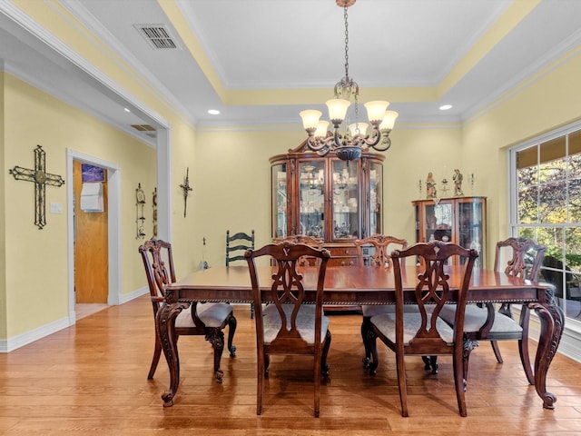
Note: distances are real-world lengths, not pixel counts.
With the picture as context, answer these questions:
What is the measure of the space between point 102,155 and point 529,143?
501 cm

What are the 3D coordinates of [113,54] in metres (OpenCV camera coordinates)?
(-1.48, -1.36, 2.77)

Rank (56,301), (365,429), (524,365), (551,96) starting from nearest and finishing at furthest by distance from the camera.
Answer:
(365,429) → (524,365) → (551,96) → (56,301)

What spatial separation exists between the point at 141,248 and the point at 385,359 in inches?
79.9

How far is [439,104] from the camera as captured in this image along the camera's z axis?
4.07m

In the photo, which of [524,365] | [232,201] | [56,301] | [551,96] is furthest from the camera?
[232,201]

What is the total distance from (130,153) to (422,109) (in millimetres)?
4210

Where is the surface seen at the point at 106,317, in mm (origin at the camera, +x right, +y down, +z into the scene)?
(-2191, 1185, 3949)

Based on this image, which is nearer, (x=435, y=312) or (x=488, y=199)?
(x=435, y=312)

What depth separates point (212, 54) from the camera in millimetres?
3320

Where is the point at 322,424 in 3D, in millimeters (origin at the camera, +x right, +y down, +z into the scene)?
(176, 1125, 1805)

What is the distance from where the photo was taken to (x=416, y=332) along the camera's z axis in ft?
6.48

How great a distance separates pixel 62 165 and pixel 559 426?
4.64 m

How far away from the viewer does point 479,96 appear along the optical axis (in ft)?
12.7

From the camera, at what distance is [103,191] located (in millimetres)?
4660

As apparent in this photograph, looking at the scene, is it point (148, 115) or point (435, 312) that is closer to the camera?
point (435, 312)

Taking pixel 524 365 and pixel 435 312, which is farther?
pixel 524 365

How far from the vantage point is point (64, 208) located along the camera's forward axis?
142 inches

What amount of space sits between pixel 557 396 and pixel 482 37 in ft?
9.43

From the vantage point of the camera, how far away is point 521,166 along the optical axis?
3631 millimetres

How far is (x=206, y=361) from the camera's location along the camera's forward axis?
2641 millimetres

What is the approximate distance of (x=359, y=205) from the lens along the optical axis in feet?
13.9

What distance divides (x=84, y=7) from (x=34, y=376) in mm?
2636
